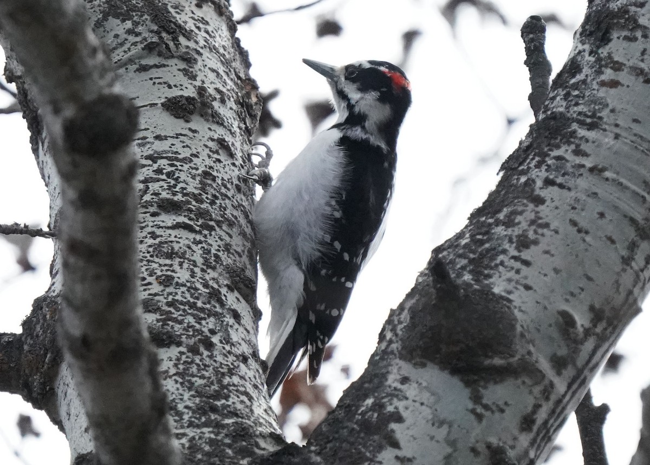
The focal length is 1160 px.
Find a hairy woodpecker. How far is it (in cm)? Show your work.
Pixel: (329, 213)
Opposite edges: (272, 393), (376, 62)
Apparent size = sqrt((376 - 272)**2 + (393 - 62)**2) = 347 px
Real size ~ 21.0 cm
Depth = focal length * real size / apparent size = 1160 * 21.0 / 347 = 70.2 cm
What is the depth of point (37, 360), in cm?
49.6
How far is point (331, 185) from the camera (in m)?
0.71
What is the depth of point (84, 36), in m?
0.35
